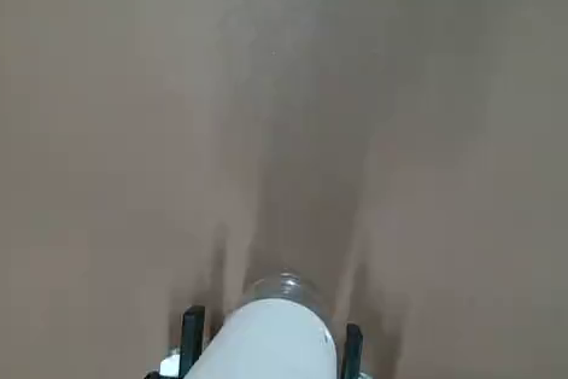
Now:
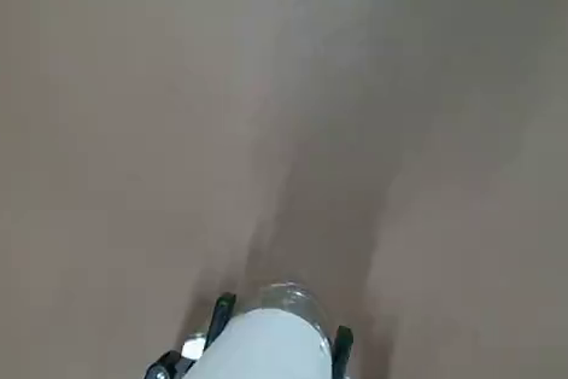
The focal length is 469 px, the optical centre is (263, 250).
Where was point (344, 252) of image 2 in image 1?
[323, 236]
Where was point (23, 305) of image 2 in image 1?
[18, 345]
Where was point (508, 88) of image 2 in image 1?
[456, 42]
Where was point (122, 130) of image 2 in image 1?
[81, 154]
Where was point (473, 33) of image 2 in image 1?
out of view
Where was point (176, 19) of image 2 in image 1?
[114, 34]
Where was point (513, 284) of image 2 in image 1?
[497, 237]
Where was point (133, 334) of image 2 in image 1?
[130, 354]
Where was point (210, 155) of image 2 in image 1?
[172, 163]
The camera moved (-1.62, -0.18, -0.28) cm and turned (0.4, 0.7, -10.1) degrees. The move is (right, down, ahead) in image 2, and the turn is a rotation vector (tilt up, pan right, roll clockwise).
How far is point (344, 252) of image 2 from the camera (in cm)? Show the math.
In image 1: (323, 236)
Lens distortion: small
With the camera's turn undone = (323, 236) rotated by (-0.4, -0.7, 10.1) degrees = (318, 249)
Shift in x = 318 − 344 = -26 px
Pixels from centre = 318 − 263 = 55 px
Depth = (focal length × move right − pixels from centre × move ahead) / shift = (469 × (-1.62) − 55 × (-0.28)) / (-26) = (-759.78 − (-15.4)) / (-26) = -744.38 / (-26) = 28.6 cm
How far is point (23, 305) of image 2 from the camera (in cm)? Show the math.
In image 1: (18, 345)
Lens distortion: small
With the camera's turn undone = (18, 345) rotated by (-0.4, -0.7, 10.1) degrees = (-3, 304)
Shift in x = -3 − 23 = -26 px
Pixels from centre = -3 − 263 = -266 px
Depth = (focal length × move right − pixels from centre × move ahead) / shift = (469 × (-1.62) − (-266) × (-0.28)) / (-26) = (-759.78 − 74.48) / (-26) = -834.26 / (-26) = 32.1 cm
